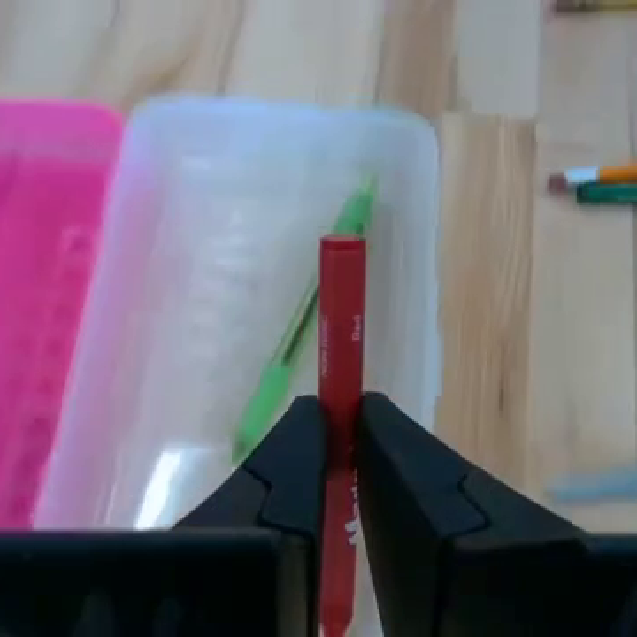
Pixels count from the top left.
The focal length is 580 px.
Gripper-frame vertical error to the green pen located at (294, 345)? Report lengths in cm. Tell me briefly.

The gripper should go 3.6 centimetres down.

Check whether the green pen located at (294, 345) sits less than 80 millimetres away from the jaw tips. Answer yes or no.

no

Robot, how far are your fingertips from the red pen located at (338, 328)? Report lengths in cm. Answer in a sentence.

The separation between the fingertips and the red pen located at (338, 328) measures 2.6 centimetres.

